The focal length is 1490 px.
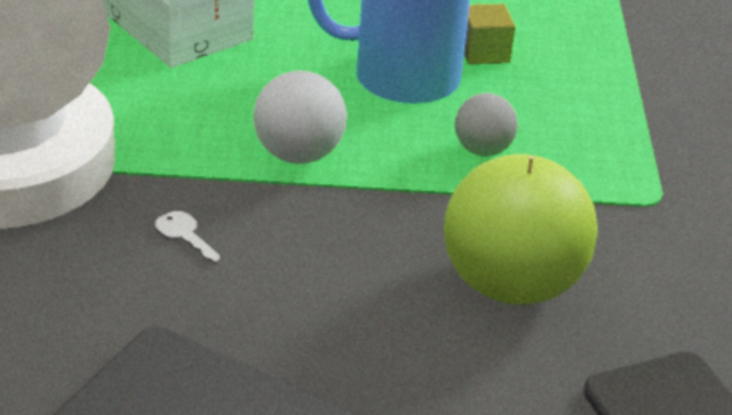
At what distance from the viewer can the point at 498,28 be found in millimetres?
1008

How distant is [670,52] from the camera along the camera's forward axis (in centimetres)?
105.9

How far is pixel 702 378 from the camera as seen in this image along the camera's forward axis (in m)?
0.781

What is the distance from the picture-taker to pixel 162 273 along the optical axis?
2.741ft

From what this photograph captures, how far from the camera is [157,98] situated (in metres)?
0.968

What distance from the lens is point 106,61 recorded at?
3.277 ft

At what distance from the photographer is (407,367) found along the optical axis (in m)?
0.787

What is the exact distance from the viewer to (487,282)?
79.9 cm
